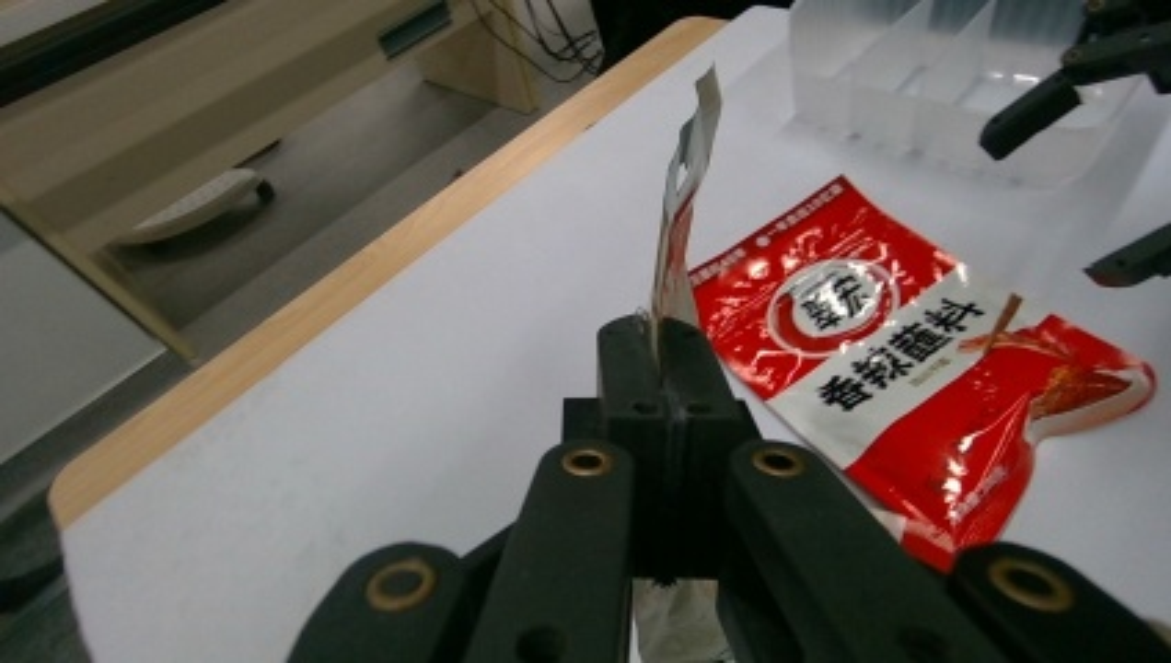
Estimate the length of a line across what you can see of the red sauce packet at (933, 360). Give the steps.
Physical span ≈ 20.6 cm
Edges: (791, 213), (1031, 461)
Span in pixels = √((1031 − 791)² + (461 − 213)²) = 345 px
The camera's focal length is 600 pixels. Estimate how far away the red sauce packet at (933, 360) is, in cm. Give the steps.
Depth = focal length × physical span / span in pixels = 600 × 20.6 / 345 = 35.8 cm
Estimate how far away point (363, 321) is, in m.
0.463
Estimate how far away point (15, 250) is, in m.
1.081
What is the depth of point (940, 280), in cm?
37.0
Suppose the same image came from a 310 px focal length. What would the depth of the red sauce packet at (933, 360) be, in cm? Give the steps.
Depth = focal length × physical span / span in pixels = 310 × 20.6 / 345 = 18.5 cm
